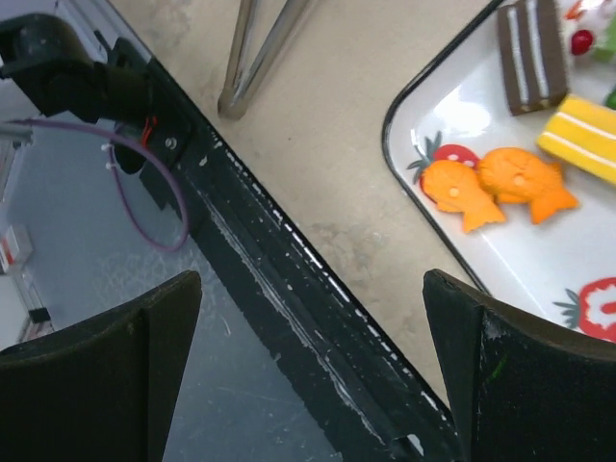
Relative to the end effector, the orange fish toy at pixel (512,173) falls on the right.
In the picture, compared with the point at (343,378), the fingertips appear higher.
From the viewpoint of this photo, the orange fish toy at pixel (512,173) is 24.0 centimetres away.
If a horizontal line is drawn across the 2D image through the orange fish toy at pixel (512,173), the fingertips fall below it.
